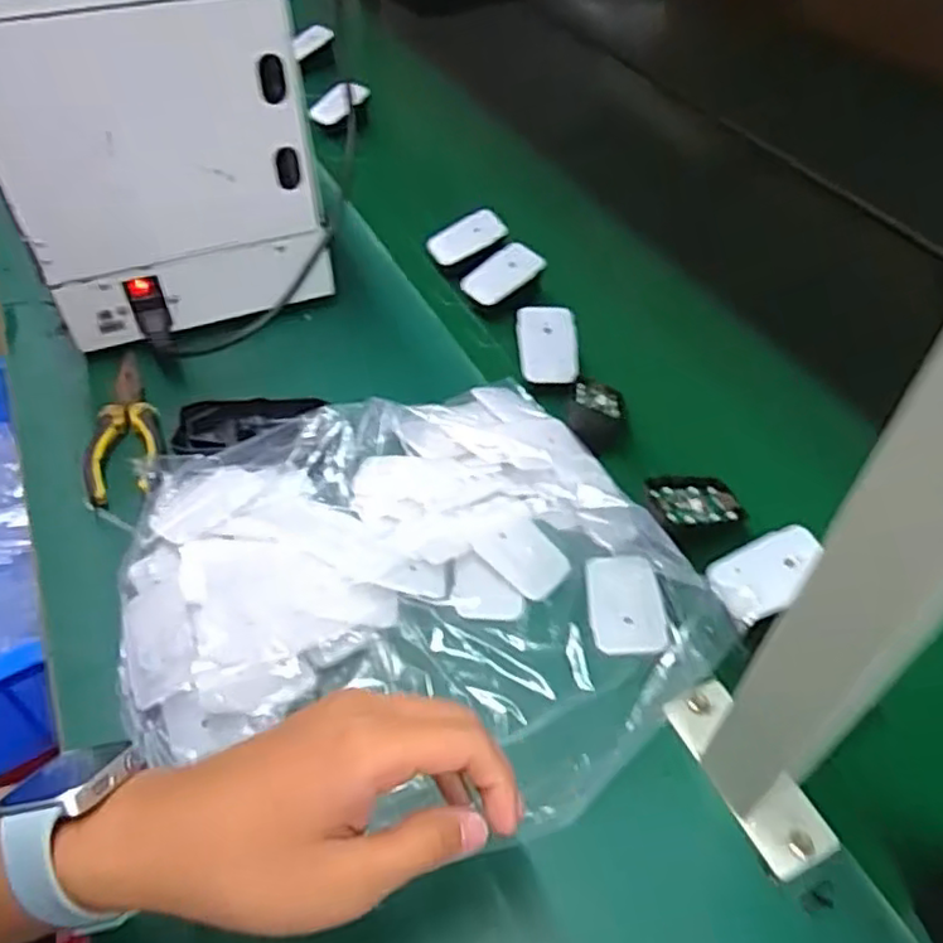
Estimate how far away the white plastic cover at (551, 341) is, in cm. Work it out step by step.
Edges: (549, 306), (549, 386)
True span parallel to the image plane ≈ 6.4 cm
Span in the image = 386 - 306 = 80 px
Focal length ≈ 770 px
Distance from the camera = focal length × true span / span in the image = 770 × 6.4 / 80 = 61.6 cm
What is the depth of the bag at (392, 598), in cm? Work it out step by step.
Edges: (120, 631), (737, 631)
True span parallel to the image plane ≈ 37.2 cm
Span in the image = 737 - 120 = 617 px
Distance from the camera = focal length × true span / span in the image = 770 × 37.2 / 617 = 46.4 cm
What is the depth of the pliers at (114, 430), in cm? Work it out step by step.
Edges: (135, 357), (89, 503)
True span parallel to the image plane ≈ 11.1 cm
Span in the image = √((135 - 89)² + (503 - 357)²) = 153 px
Distance from the camera = focal length × true span / span in the image = 770 × 11.1 / 153 = 55.9 cm
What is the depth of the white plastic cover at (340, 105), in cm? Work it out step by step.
Edges: (314, 123), (365, 85)
True span parallel to the image plane ≈ 7.5 cm
Span in the image = √((365 - 314)² + (123 - 85)²) = 64 px
Distance from the camera = focal length × true span / span in the image = 770 × 7.5 / 64 = 90.2 cm
